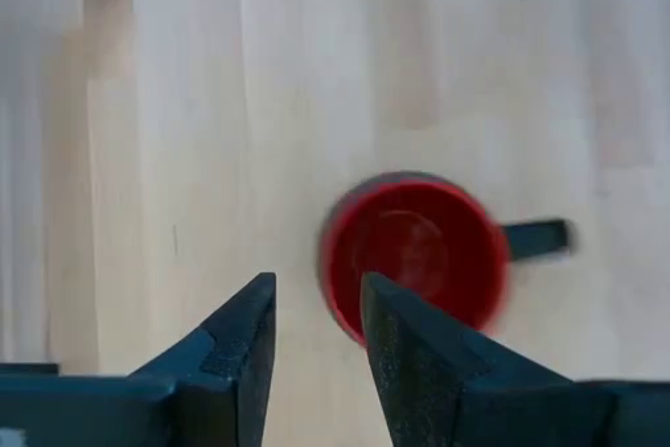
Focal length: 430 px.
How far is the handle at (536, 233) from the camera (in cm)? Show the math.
Actual size ≈ 2.3 cm
Opposite edges: (534, 221), (541, 254)
Size in the image = √((541 - 534)² + (254 - 221)²) = 34 px
Depth = focal length × actual size / size in the image = 430 × 2.3 / 34 = 29.1 cm
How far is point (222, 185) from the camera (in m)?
0.336
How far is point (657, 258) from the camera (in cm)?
27.1
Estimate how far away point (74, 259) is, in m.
0.361
